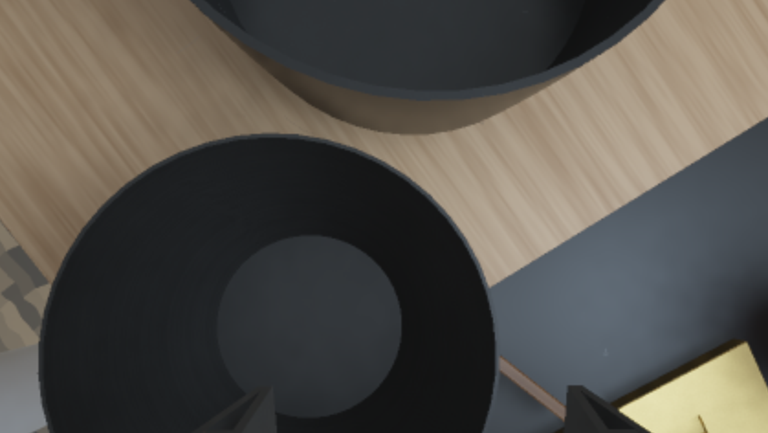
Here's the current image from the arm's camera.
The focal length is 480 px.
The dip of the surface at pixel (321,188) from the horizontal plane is 68°.
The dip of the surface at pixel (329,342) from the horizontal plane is 0°.
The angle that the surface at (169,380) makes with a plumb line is 24°.
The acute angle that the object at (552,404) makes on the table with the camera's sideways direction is 38°.
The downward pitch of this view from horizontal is 85°.
